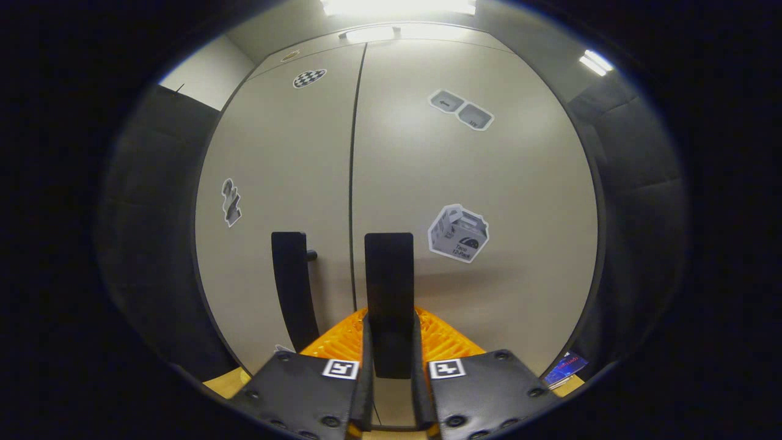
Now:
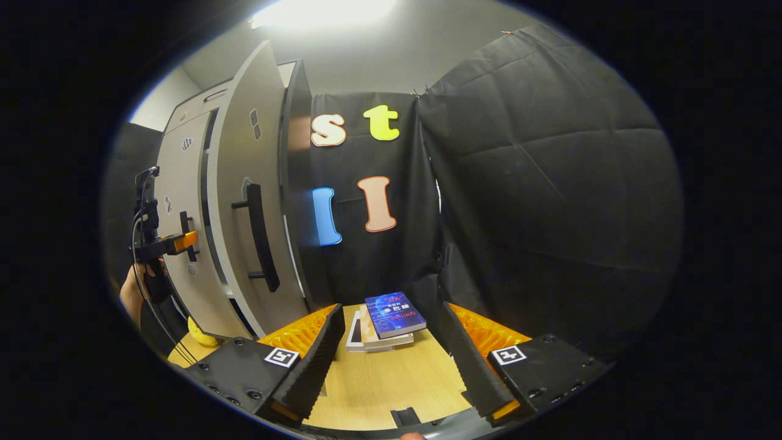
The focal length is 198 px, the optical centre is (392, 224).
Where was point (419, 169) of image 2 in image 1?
hidden
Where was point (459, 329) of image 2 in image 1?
on the gripper
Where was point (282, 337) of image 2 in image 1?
on the gripper
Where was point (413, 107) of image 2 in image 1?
hidden
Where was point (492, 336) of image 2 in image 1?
on the gripper
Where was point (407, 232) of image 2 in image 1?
hidden
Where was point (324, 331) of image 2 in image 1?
on the gripper
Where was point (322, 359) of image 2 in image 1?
on the gripper
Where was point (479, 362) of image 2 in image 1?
on the gripper
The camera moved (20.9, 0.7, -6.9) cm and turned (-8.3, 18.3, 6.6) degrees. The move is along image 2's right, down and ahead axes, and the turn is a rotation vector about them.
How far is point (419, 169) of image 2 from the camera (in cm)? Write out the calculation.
In image 1: hidden, so can't triangulate
Depth by eye ≈ 94.9 cm
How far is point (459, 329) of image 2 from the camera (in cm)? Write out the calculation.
In image 1: it moves with the camera, so can't triangulate
Depth by eye ≈ 9.9 cm
